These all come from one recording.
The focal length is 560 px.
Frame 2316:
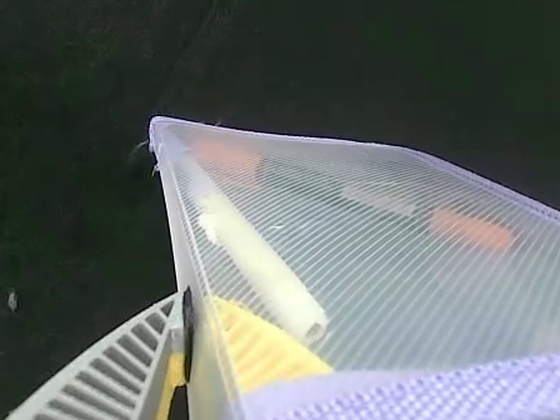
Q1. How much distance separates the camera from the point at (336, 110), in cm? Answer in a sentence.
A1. The picture puts the point at (336, 110) at a depth of 30.1 cm.

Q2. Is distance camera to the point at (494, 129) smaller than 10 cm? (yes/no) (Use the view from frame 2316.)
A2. no

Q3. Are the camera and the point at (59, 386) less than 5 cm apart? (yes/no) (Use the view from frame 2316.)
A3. no

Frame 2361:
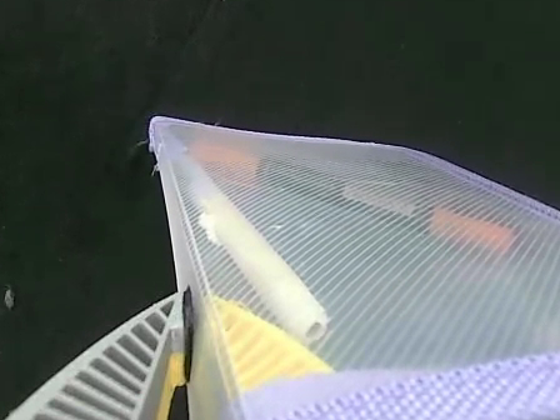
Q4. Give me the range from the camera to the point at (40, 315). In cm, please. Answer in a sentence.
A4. Measured from the camera, the point at (40, 315) is 25.0 cm away.

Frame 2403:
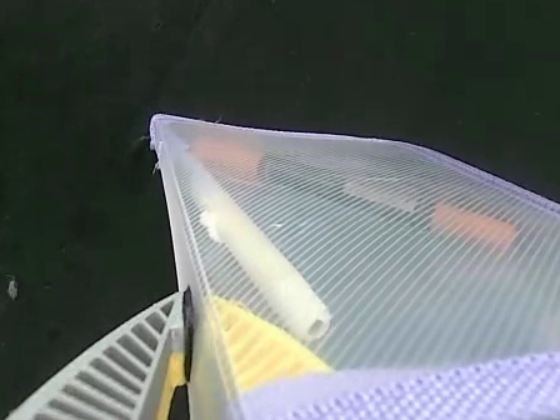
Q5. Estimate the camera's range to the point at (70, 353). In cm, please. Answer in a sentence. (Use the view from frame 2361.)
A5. The z-distance from the camera to the point at (70, 353) is 25.4 cm.

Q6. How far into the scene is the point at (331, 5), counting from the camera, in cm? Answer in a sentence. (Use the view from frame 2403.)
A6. From where the picture was taken, the point at (331, 5) is about 27.7 cm away.

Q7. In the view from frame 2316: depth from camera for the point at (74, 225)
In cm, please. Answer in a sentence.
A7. The camera sees the point at (74, 225) at a depth of 26.4 cm.

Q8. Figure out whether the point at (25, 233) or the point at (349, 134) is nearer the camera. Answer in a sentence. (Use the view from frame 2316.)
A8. Checking the point at (349, 134) against the point at (25, 233), the one with less depth is the point at (25, 233).

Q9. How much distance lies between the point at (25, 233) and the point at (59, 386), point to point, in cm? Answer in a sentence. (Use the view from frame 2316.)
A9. The distance separating the point at (25, 233) and the point at (59, 386) is roughly 18.0 cm.

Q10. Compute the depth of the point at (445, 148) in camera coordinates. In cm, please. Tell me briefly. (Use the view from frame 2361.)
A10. The point at (445, 148) is at a depth of 30.6 cm.

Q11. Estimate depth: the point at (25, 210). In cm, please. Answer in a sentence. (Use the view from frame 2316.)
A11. Seen from the camera, the point at (25, 210) lies at a depth of 25.9 cm.

